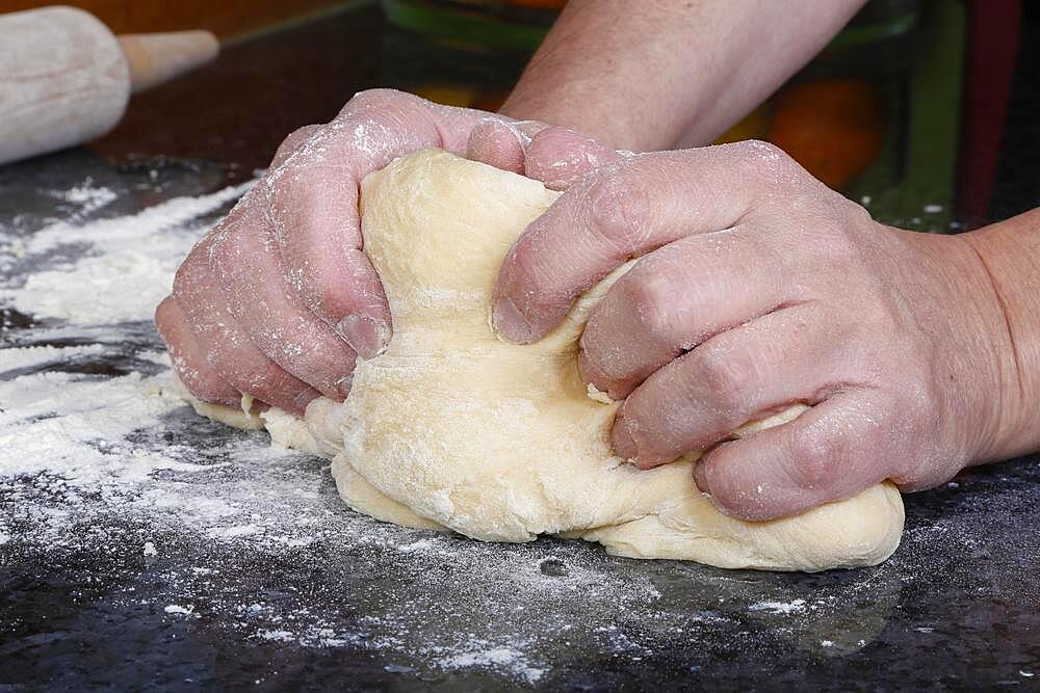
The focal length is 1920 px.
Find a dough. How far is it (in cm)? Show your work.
Location: (522, 405)
Opposite edges: (366, 249), (850, 566)
Size in the image = sqrt((850 - 366)^2 + (566 - 249)^2) = 579 px
Physical size ≈ 15.0 cm
Depth = focal length * physical size / size in the image = 1920 * 15.0 / 579 = 49.7 cm
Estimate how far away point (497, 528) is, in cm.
49.2
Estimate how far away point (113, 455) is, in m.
0.544
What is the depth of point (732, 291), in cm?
46.5
